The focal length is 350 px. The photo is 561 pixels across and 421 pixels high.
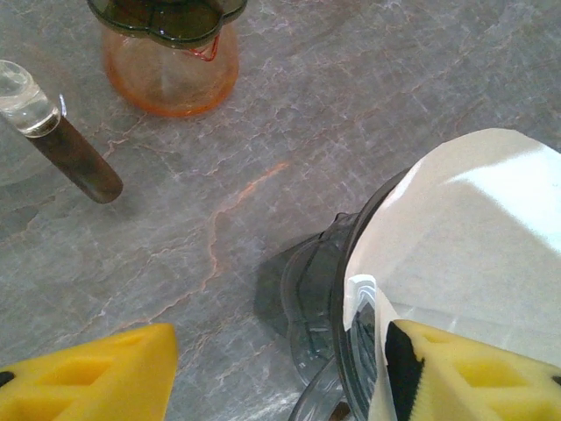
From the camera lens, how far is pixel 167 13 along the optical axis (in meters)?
0.19

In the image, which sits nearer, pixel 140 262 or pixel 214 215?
pixel 140 262

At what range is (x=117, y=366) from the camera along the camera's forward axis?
67 millimetres

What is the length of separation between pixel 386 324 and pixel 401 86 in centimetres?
30.6

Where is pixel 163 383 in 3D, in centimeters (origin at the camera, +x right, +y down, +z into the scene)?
(-2.8, 4.3, 8.6)

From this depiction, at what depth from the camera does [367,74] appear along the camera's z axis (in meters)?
0.33

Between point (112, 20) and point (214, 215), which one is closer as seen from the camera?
point (112, 20)

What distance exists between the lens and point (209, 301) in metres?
0.25

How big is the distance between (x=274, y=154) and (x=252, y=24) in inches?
5.02

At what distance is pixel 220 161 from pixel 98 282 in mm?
124

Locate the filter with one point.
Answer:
(473,237)

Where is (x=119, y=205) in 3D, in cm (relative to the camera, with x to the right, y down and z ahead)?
(-11.4, -0.4, 24.9)

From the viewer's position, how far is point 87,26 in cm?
27.4

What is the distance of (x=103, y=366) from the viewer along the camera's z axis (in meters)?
0.07

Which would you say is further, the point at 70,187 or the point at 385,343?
the point at 70,187

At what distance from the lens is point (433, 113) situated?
34.1 centimetres

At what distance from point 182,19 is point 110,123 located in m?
0.11

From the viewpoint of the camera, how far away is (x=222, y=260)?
0.848 feet
